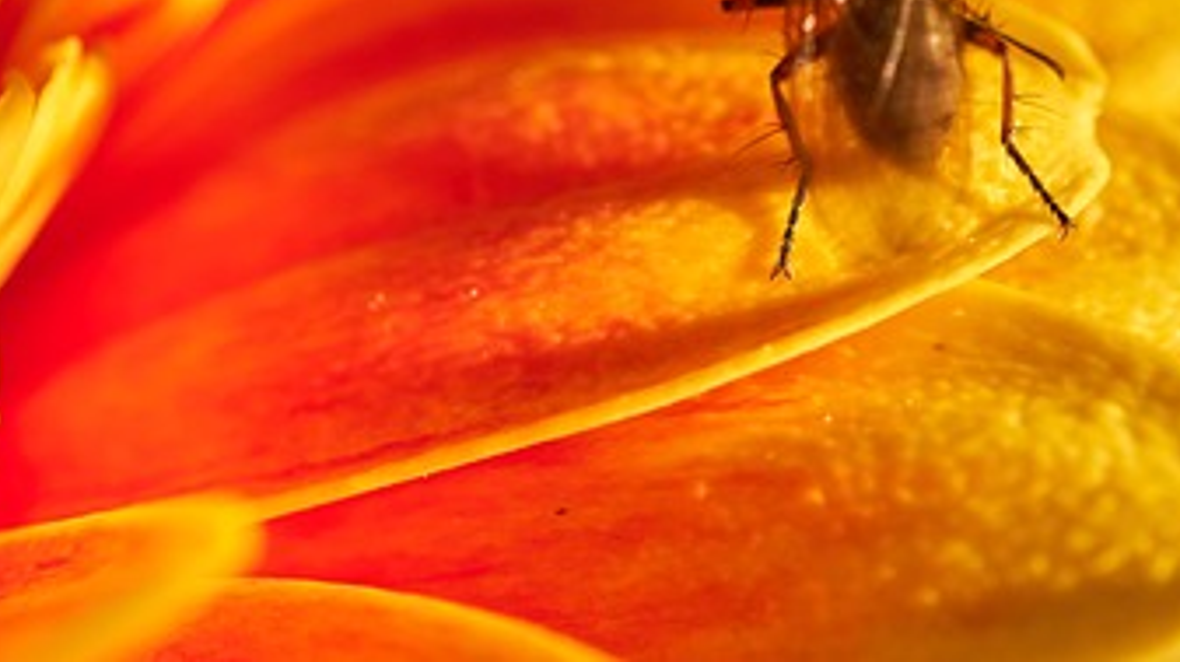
How far away does the orange petal at 470,229 sit from the point where this was shot, in millimetres? Number only.
=> 75
